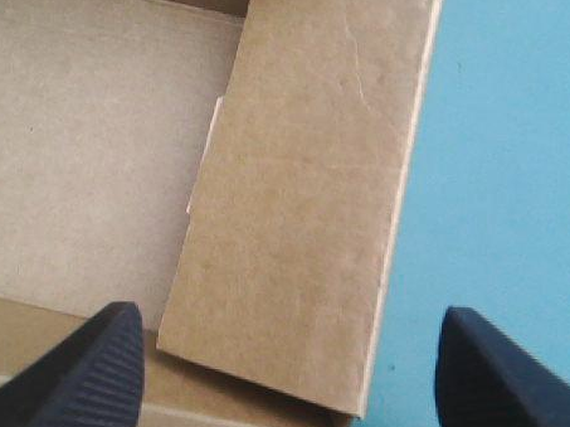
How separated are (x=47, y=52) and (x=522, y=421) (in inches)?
12.85

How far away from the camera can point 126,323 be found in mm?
109

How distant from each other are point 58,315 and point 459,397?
245mm

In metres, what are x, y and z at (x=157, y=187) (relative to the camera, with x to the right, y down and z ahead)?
(-0.068, -0.014, 0.331)

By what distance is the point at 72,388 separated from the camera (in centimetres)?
8.8

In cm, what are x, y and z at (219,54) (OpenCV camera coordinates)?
(-3.7, -9.0, 34.8)

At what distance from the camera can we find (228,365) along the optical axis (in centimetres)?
24.1

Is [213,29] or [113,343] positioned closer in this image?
[113,343]

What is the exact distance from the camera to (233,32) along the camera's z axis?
13.80 inches

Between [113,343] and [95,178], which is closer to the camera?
[113,343]

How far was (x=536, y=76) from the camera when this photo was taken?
1.164ft

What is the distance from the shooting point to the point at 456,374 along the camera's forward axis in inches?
4.40

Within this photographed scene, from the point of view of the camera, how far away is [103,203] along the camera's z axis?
32.9 cm

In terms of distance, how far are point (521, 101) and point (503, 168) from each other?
4.1cm

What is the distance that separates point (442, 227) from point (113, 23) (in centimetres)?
21.5

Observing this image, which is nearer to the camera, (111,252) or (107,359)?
(107,359)

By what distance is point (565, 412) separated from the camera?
84 mm

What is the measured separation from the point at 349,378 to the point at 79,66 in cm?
23.3

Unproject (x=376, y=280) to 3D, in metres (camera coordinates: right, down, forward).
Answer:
(0.032, 0.023, 0.217)

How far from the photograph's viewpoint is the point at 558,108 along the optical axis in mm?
352

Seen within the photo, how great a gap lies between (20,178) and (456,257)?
0.770 feet
